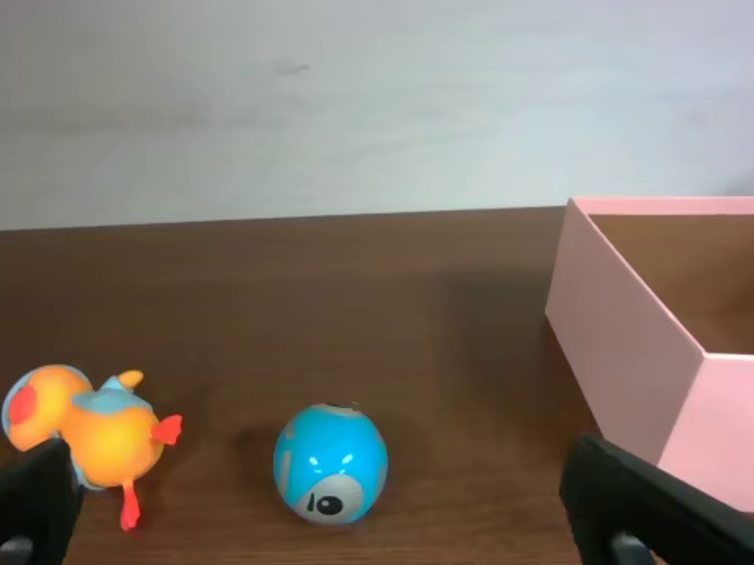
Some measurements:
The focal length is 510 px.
The ball — how wide is it in reality? In m, please. No need to be exact. Use a full sentence.
The real-world width of the ball is close to 0.06 meters.
How far is the ball from me, looking through this camera? In m, please. No need to be exact. Use a full sentence.
In camera coordinates, the ball has a depth of 0.24 meters.
